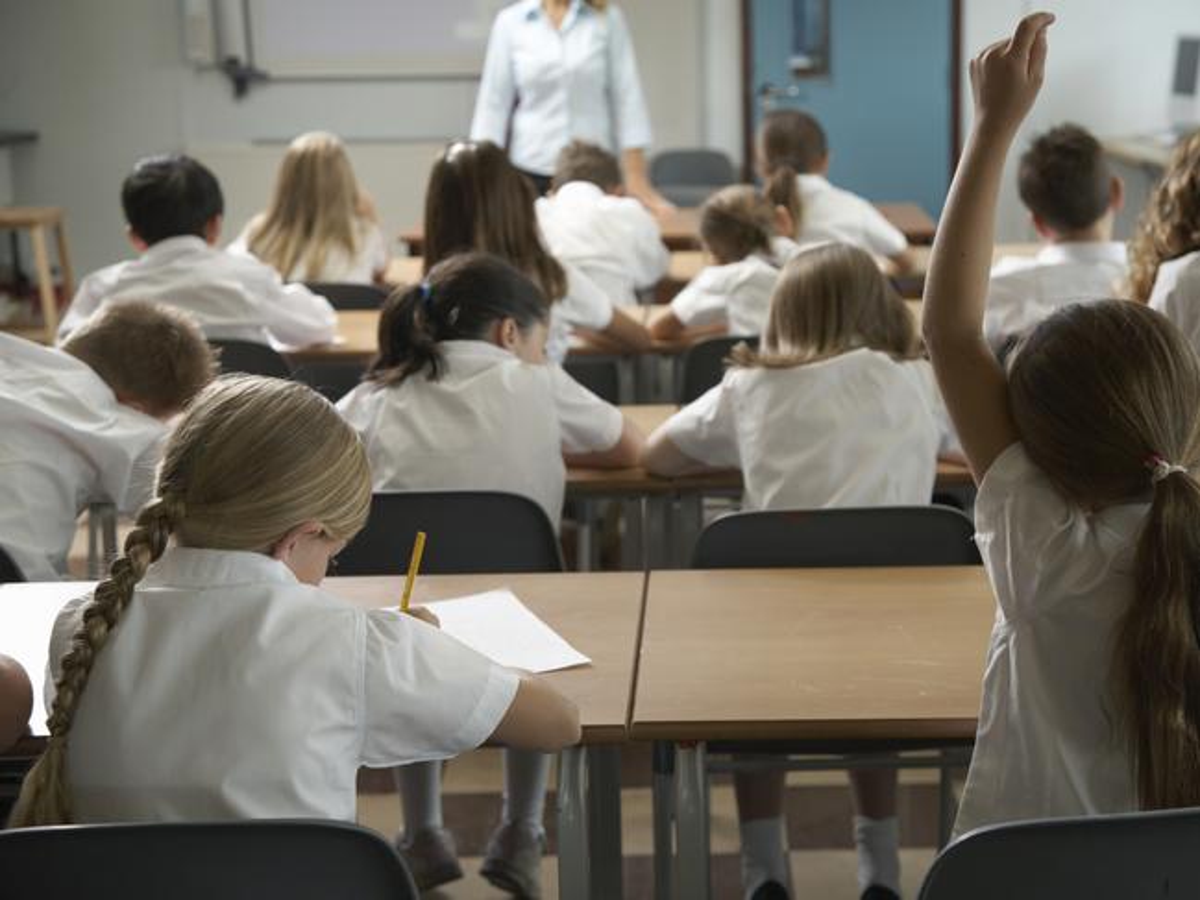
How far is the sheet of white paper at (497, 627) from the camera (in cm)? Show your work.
Edges: (425, 606), (590, 663)
True size ≈ 21.6 cm
Apparent size = √((590 - 425)² + (663 - 606)²) = 175 px
Focal length ≈ 1750 px
Distance = focal length × true size / apparent size = 1750 × 21.6 / 175 = 216.0 cm
